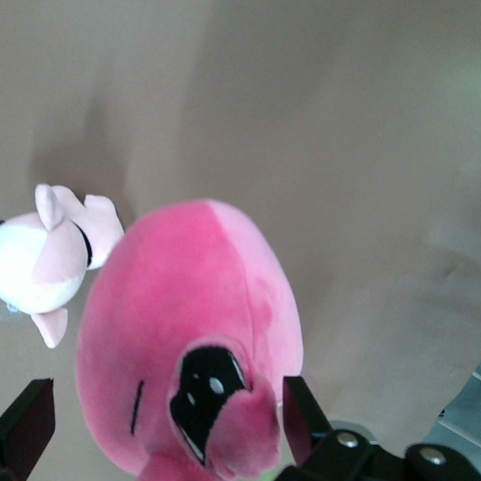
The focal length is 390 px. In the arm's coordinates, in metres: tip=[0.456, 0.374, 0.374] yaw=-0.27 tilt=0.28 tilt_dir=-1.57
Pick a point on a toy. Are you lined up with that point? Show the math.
Toy: at (189, 341)
Where the gripper would land: (168, 383)
Error right in the image ~ 0.010 m
Error up in the image ~ 0.016 m
Image right, in the arm's axes = (cos(yaw), sin(yaw)) = (cos(-0.27), sin(-0.27)) = (0.964, -0.267)
Image up, in the arm's axes = (-sin(yaw), cos(yaw)) = (0.267, 0.964)
Move = error right * image right + error up * image up = 0.010 * (0.964, -0.267) + 0.016 * (0.267, 0.964) = (0.014, 0.013) m
Goal = tip + move = (0.456, 0.374) + (0.014, 0.013) = (0.470, 0.387) m
Length of the move = sqrt(0.014**2 + 0.013**2) = 0.019 m
Lined up (within 0.02 m)? 0.019 < 0.02, so yes
